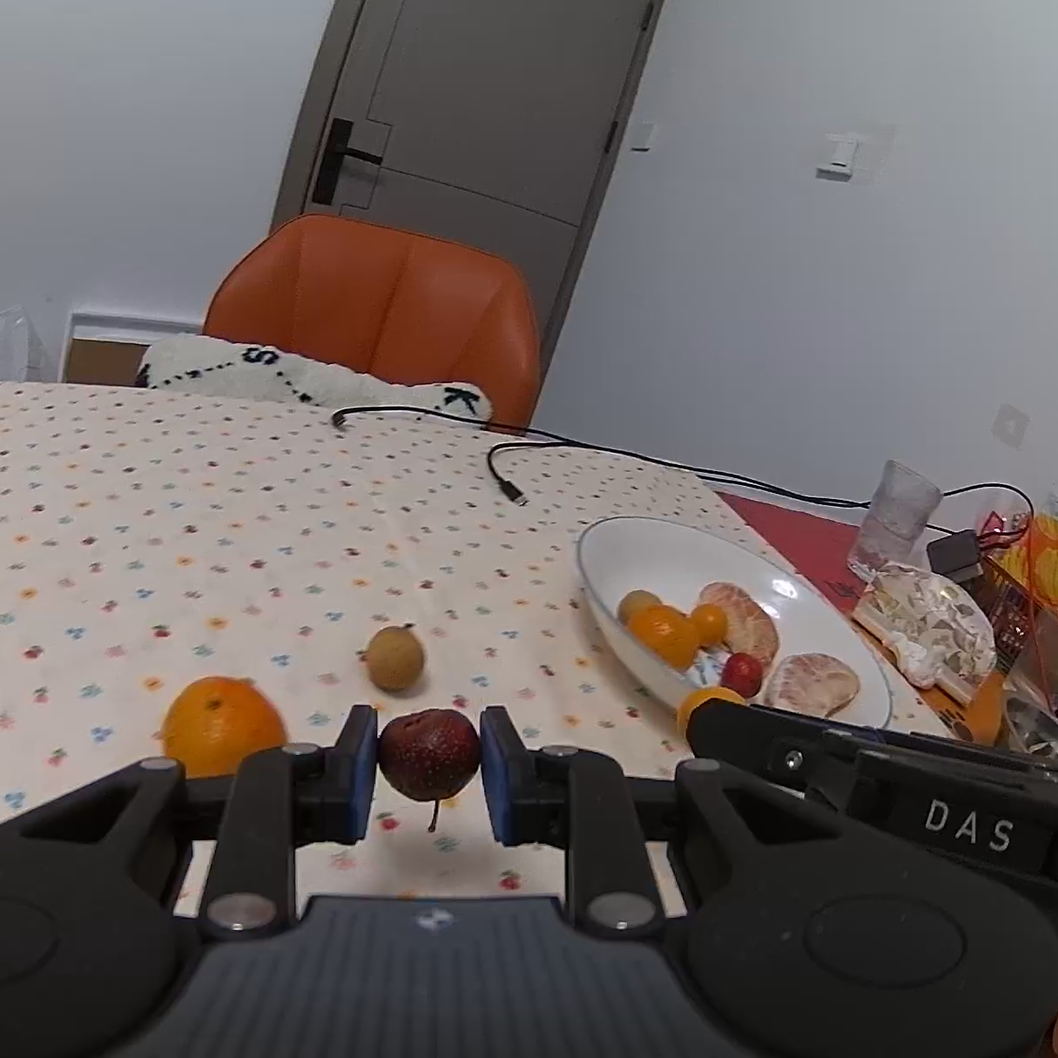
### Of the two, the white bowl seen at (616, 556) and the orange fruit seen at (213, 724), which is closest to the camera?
orange fruit

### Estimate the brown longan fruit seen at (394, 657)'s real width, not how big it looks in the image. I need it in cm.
2.4

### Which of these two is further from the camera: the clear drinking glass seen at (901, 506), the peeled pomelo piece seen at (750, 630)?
clear drinking glass

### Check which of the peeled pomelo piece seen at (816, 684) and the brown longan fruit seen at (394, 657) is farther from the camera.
peeled pomelo piece

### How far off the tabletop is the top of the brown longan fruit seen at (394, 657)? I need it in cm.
2.2

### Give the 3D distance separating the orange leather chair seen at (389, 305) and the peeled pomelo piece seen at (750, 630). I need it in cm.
72.8

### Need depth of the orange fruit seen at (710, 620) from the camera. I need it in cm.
34.1

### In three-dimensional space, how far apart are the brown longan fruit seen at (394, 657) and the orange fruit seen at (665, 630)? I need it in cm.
12.9

